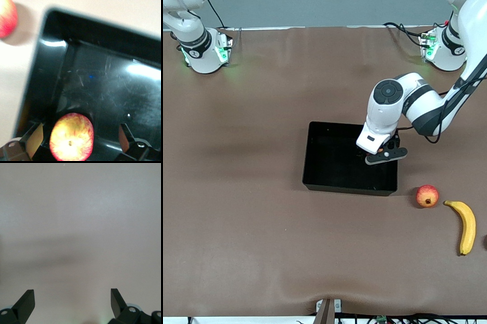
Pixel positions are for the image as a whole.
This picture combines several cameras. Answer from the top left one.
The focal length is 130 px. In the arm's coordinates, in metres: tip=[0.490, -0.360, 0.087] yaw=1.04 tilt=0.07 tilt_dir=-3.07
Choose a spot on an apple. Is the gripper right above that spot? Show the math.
Apple: at (71, 137)
Where the gripper would land: (83, 119)
Gap right in the image ≈ -0.016 m
Gap up in the image ≈ -0.019 m
Image right, in the arm's axes = (cos(yaw), sin(yaw)) = (cos(1.04), sin(1.04)) = (0.506, 0.862)
Image up, in the arm's axes = (-sin(yaw), cos(yaw)) = (-0.862, 0.506)
Move = gap right × image right + gap up × image up = -0.016 × (0.506, 0.862) + (-0.019) × (-0.862, 0.506) = (0.008, -0.023) m
Target = tip + move = (0.490, -0.360) + (0.008, -0.023) = (0.498, -0.383) m
Length of the move = √(0.008² + (-0.023)²) = 0.024 m
Lined up (within 0.02 m)? 0.024 ≥ 0.02, so no
